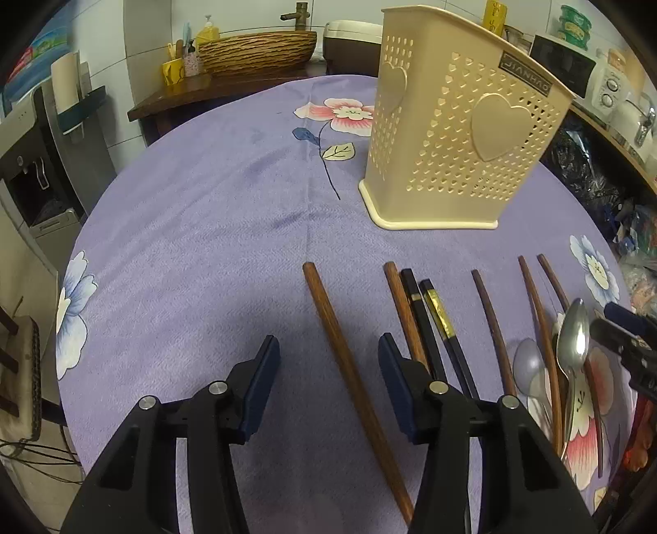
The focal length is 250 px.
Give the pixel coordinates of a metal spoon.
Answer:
(575, 341)

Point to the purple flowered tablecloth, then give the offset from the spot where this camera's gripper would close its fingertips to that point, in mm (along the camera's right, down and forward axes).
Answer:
(205, 246), offset (-86, -55, 28)

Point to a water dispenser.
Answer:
[37, 173]

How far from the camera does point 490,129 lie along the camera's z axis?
0.11 meters

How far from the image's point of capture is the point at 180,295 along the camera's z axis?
0.14 meters

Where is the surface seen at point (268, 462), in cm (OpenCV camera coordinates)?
(-2.9, 8.7, 9.2)

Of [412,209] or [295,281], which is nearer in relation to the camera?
[295,281]

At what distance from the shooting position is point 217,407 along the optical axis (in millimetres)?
69

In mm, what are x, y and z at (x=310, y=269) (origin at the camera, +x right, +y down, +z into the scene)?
(-12, -4, 153)

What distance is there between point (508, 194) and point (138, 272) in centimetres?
29.6

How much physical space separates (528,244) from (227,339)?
276 mm

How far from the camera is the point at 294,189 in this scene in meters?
0.20

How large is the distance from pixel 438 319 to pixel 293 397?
9.3 cm

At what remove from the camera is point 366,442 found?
4.01 inches

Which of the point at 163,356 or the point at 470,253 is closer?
the point at 163,356

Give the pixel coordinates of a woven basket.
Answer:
(257, 49)

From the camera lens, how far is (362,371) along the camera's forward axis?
0.12 metres

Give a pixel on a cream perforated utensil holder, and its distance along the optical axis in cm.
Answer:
[464, 136], 11.8 cm

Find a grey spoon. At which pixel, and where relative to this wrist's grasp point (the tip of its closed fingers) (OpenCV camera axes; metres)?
(529, 365), offset (0.128, 0.022, -0.015)

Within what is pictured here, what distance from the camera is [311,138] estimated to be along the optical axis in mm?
256

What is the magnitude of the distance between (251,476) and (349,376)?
0.237 feet

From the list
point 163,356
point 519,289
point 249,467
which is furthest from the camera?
point 519,289

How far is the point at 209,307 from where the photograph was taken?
0.13 metres
